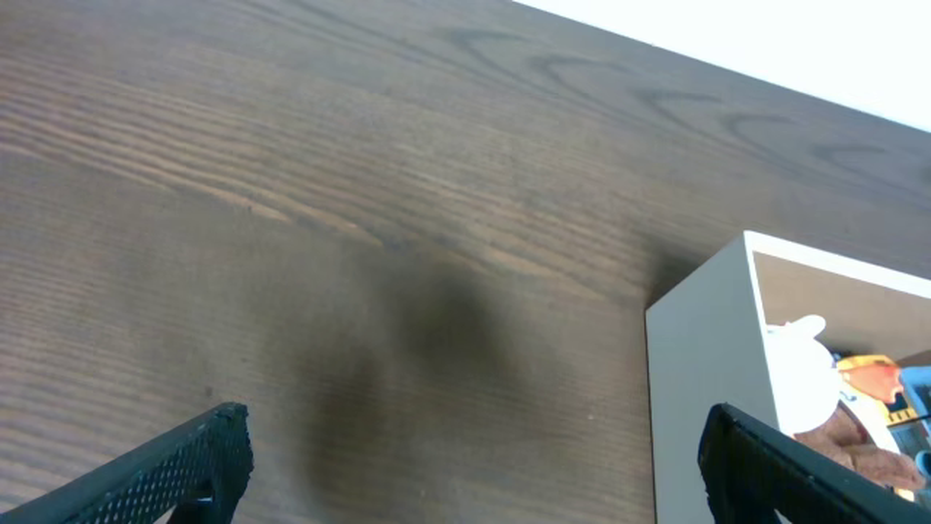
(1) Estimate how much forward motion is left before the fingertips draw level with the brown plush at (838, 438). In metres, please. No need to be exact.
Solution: 0.10 metres.
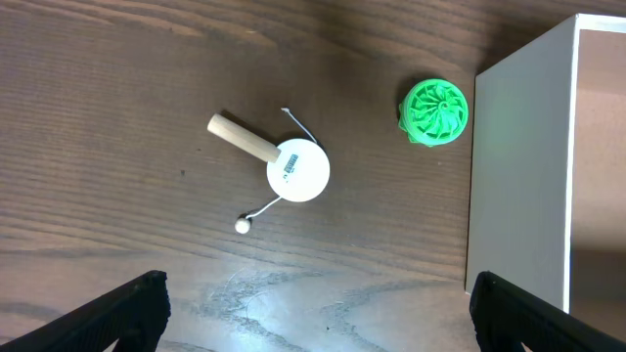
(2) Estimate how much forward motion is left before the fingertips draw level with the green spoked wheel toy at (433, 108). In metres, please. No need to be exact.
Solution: 0.17 metres.
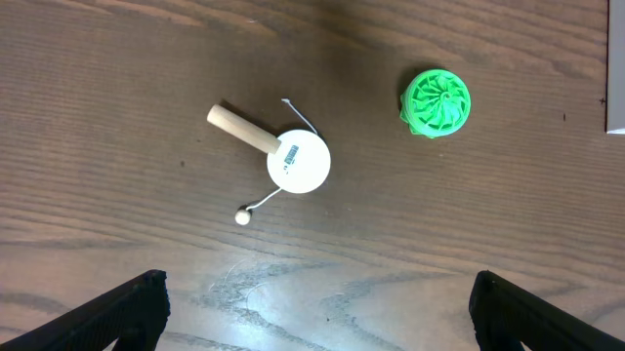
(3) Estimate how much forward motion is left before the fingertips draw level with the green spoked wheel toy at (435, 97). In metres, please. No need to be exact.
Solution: 0.17 metres.
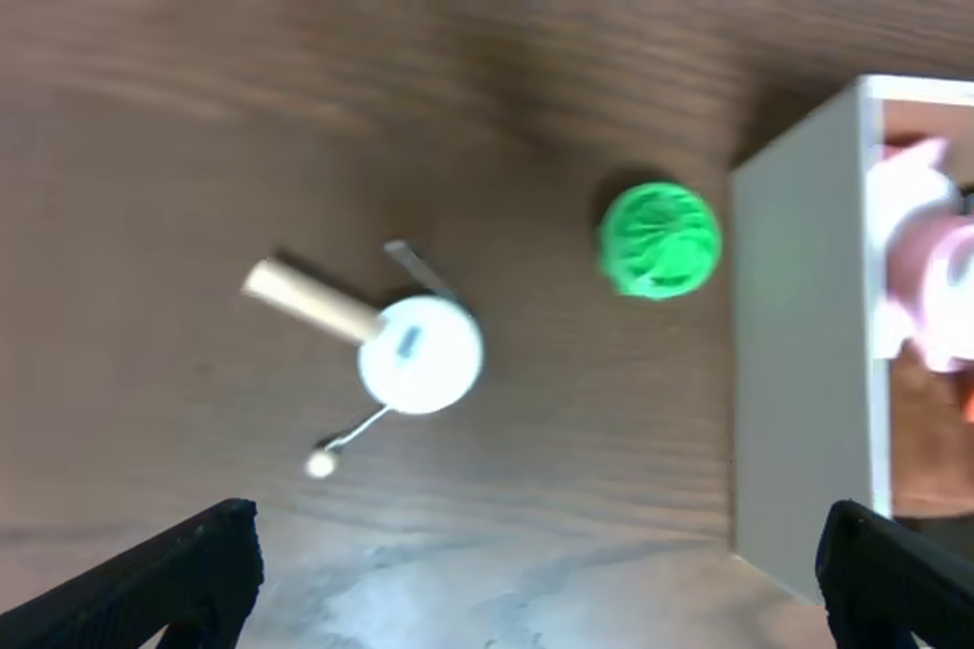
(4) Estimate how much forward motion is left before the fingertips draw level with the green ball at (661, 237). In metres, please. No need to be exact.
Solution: 0.18 metres.
